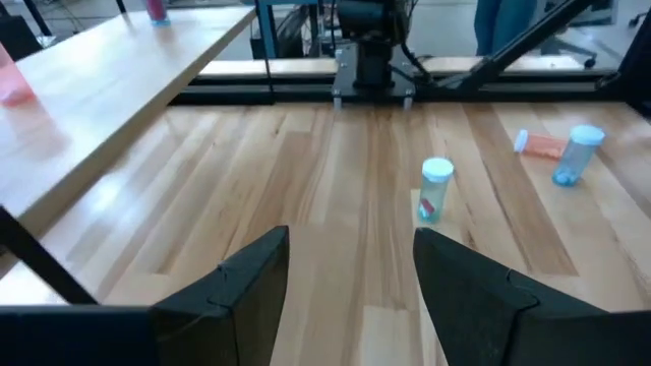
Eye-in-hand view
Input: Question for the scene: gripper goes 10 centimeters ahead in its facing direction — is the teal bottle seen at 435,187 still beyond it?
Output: Yes.
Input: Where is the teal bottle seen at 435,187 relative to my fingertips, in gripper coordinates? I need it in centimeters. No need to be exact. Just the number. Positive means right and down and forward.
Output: (9, 5, 18)
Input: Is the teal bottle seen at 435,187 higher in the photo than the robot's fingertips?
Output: Yes.
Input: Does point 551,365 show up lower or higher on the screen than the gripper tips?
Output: Lower.
